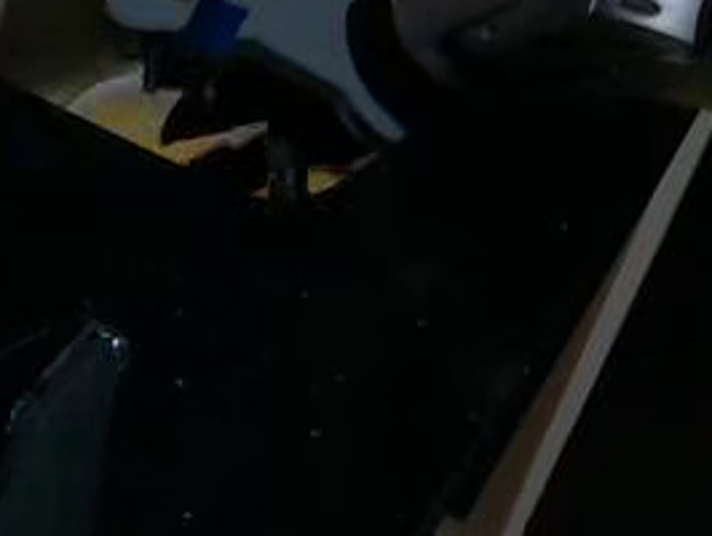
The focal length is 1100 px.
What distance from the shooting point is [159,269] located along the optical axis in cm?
23.8

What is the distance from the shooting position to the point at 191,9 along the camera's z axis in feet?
1.14

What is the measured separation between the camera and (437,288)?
0.26 m

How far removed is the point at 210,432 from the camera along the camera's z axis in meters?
0.20

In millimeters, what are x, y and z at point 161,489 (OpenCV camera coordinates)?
(-32, 37, 185)

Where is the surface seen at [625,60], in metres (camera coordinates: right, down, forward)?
(0.084, -0.065, 0.333)

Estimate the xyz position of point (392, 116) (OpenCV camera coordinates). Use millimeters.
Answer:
(13, -54, 376)

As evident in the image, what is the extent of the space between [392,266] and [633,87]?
127 millimetres

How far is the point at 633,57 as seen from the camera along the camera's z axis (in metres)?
0.33

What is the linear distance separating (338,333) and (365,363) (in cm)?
1.0

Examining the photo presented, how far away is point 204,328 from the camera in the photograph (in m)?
0.23

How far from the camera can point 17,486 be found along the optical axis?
0.08m

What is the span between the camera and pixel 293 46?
1.188 ft

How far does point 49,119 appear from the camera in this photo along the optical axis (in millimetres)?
283
